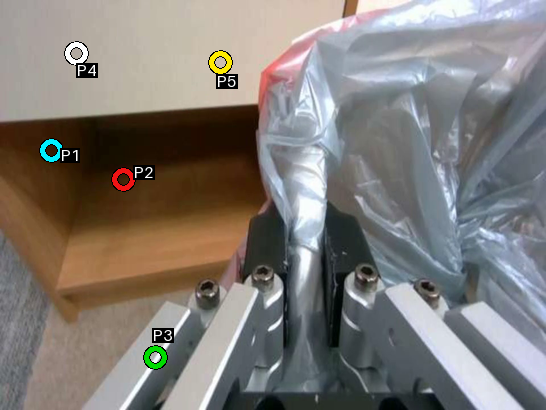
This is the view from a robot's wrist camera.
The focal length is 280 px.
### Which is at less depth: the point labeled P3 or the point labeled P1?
The point labeled P3.

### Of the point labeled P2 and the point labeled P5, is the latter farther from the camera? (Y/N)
N.

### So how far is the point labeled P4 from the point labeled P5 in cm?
Approx. 12.1 cm.

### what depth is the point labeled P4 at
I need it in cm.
Approx. 23.4 cm.

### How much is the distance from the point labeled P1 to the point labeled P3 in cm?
Approx. 45.9 cm.

